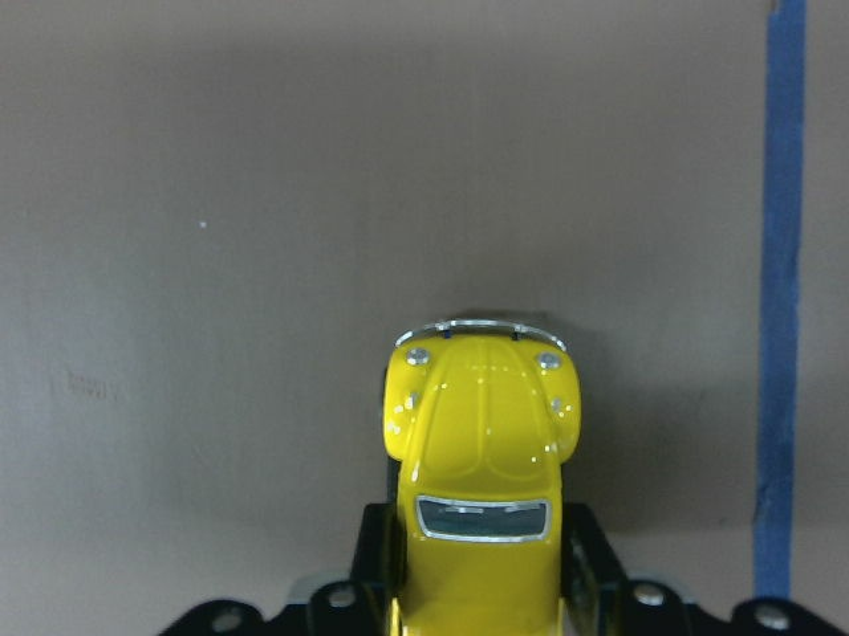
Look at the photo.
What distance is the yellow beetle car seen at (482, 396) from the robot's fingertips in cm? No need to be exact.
5 cm
